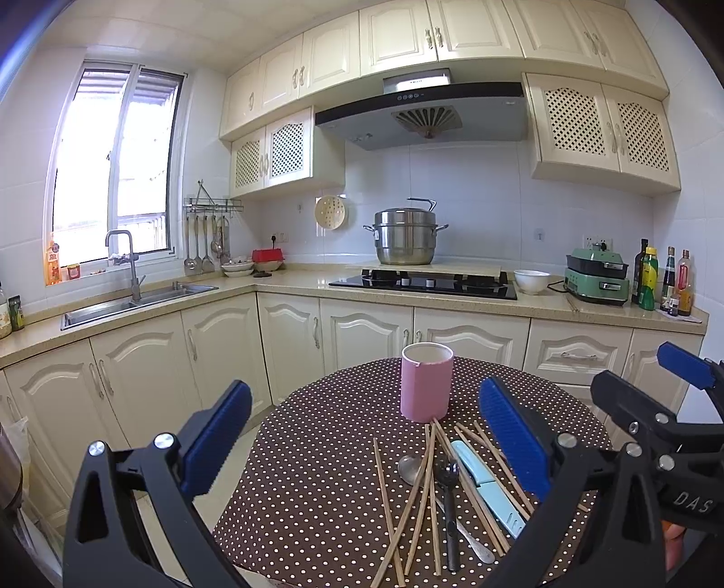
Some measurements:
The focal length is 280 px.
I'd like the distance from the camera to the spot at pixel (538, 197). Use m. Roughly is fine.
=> about 1.16 meters
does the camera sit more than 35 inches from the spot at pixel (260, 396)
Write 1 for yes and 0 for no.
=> 1
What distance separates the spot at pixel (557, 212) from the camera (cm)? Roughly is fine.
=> about 113 centimeters
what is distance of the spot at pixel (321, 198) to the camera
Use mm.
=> about 1639 millimeters
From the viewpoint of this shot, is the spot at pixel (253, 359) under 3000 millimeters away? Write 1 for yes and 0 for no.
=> 1
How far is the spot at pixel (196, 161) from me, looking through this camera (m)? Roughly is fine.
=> about 1.41 meters
